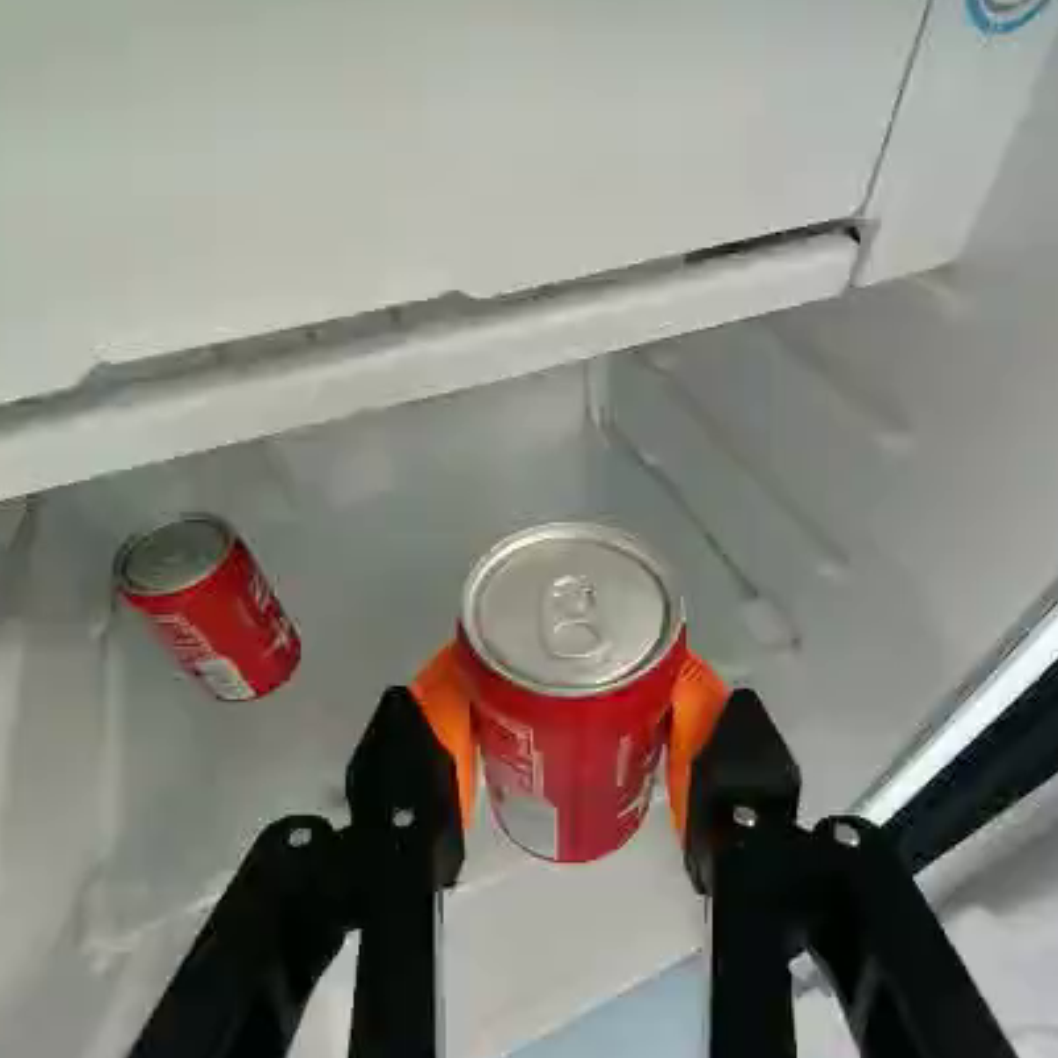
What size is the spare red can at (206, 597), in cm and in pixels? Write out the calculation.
Real size ≈ 10.5 cm
Edge pixels: (148, 531), (281, 682)
Size in the image = sqrt((281 - 148)^2 + (682 - 531)^2) = 201 px
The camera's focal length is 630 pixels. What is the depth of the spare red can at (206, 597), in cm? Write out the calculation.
Distance = focal length * real size / size in the image = 630 * 10.5 / 201 = 32.9 cm
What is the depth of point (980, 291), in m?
0.22
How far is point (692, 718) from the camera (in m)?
0.15
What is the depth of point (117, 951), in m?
0.28
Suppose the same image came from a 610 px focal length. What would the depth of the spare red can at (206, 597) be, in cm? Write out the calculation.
Distance = focal length * real size / size in the image = 610 * 10.5 / 201 = 31.9 cm
